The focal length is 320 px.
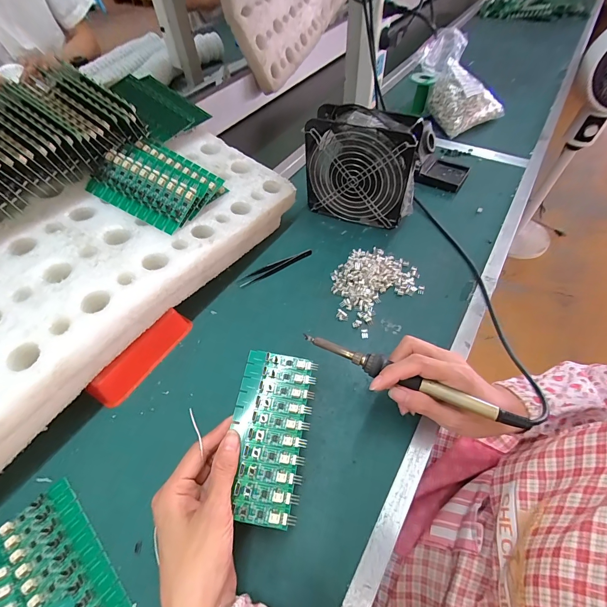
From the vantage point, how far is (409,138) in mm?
389

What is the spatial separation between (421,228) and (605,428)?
0.34 meters

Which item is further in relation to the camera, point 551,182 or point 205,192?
point 551,182

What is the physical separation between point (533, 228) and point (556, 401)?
1582 mm

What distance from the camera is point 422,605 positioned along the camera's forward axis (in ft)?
1.14

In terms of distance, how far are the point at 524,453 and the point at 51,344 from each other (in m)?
0.44

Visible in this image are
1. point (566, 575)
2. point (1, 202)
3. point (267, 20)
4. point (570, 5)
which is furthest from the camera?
point (570, 5)

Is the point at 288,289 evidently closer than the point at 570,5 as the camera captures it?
Yes

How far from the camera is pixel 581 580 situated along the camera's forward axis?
0.594 ft

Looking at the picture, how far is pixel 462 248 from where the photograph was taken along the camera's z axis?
476 millimetres

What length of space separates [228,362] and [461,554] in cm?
31.7

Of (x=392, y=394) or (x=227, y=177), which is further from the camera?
(x=227, y=177)

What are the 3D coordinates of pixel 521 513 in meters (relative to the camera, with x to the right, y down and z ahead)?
(0.182, 0.175, 0.267)

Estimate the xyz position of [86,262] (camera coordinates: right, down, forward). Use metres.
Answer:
(-0.228, -0.043, 0.336)

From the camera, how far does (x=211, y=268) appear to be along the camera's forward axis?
1.315 feet

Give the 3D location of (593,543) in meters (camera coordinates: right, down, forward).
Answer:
(0.170, 0.140, 0.187)

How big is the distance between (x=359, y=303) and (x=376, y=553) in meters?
0.26

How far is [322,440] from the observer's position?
32.3 cm

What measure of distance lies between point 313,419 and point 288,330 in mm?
116

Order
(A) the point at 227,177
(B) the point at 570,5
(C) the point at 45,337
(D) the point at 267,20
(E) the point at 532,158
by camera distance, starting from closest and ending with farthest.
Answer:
(C) the point at 45,337 → (A) the point at 227,177 → (E) the point at 532,158 → (D) the point at 267,20 → (B) the point at 570,5

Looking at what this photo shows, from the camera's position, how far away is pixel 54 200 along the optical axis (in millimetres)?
386

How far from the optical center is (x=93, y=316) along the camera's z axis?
11.91 inches

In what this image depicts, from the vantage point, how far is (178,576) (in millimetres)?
208
